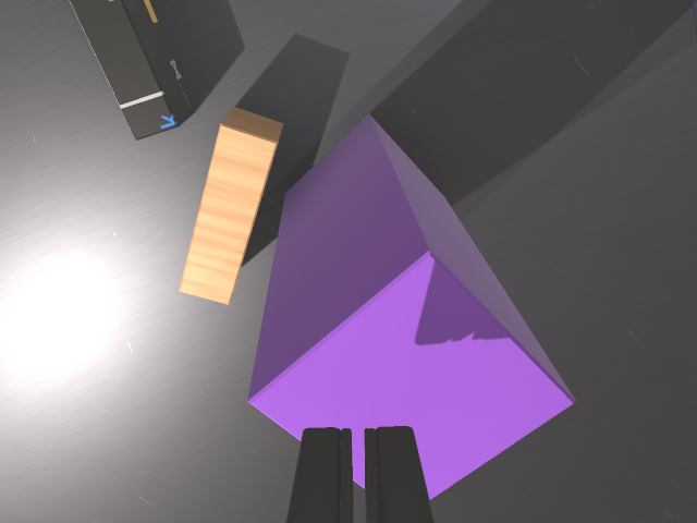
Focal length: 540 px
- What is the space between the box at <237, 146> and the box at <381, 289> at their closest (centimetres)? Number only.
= 1.1
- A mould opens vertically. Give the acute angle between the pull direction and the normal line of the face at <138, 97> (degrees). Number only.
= 0
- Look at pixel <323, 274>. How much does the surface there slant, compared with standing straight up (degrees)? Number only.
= 0
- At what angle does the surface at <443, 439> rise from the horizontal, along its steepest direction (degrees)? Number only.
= 0
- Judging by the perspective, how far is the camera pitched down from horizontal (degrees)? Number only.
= 65
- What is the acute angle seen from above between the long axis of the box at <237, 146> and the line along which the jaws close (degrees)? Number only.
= 69
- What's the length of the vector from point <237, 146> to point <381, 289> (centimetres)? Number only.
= 13.6
